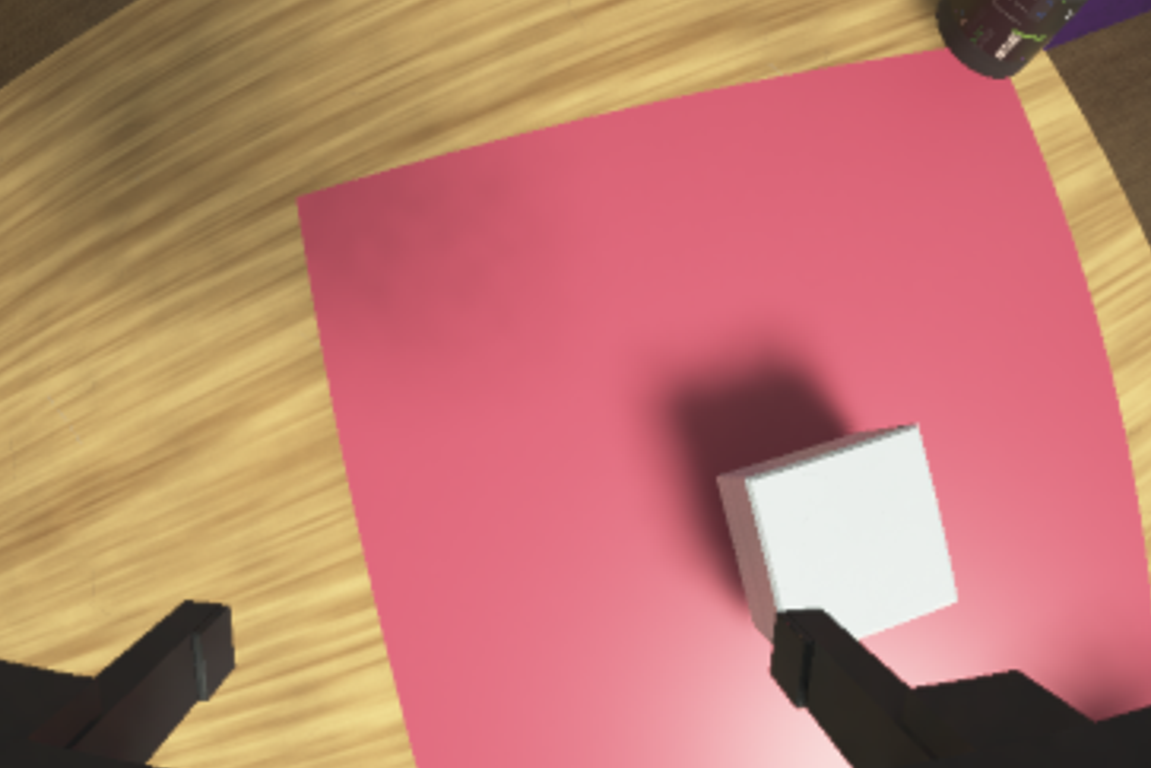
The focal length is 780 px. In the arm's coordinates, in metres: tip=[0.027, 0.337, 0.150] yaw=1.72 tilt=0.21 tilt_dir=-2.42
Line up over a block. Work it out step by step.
Block: pixel (841, 531)
Going straight down, the gripper lands at: (551, 554)
Error right in the picture ≈ 0.082 m
Error up in the picture ≈ 0.011 m
Picture right, in the arm's axes = (cos(yaw), sin(yaw)) = (cos(1.72), sin(1.72)) = (-0.149, 0.989)
Picture up, in the arm's axes = (-sin(yaw), cos(yaw)) = (-0.989, -0.149)
Move = error right × picture right + error up × picture up = 0.082 × (-0.149, 0.989) + 0.011 × (-0.989, -0.149) = (-0.023, 0.079) m
Goal = tip + move = (0.027, 0.337) + (-0.023, 0.079) = (0.004, 0.416) m
Distance to move = √((-0.023)² + 0.079²) = 0.082 m
Already lined up (within 0.02 m)? 0.082 ≥ 0.02, so no
